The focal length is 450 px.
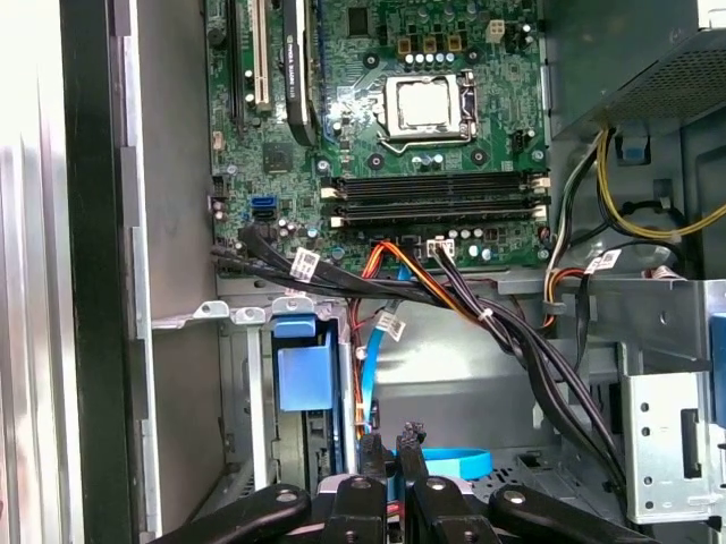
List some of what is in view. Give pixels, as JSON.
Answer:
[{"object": "black cables", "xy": [374, 288]}, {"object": "blue flat cable", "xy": [454, 462]}]

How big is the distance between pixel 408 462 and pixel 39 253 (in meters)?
0.35

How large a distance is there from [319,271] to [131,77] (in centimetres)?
13.0

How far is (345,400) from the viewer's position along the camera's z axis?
0.649ft

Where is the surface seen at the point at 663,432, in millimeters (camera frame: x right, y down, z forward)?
(122, 63, 181)

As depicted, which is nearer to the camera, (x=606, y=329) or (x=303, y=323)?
(x=303, y=323)

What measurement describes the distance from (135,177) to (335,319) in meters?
0.10

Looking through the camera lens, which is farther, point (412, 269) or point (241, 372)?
point (241, 372)

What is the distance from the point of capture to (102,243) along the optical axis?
169 millimetres

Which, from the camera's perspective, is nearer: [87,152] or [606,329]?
[87,152]

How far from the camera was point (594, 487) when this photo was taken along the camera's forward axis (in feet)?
0.94

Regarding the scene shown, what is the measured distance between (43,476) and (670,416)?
422 millimetres

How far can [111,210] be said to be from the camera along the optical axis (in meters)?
0.17

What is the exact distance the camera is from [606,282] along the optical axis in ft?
0.81

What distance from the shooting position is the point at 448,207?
0.32m

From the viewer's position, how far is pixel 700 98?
266mm

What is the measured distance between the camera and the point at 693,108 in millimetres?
284

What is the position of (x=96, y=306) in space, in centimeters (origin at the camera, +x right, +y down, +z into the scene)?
(-10.1, 1.1, 16.9)
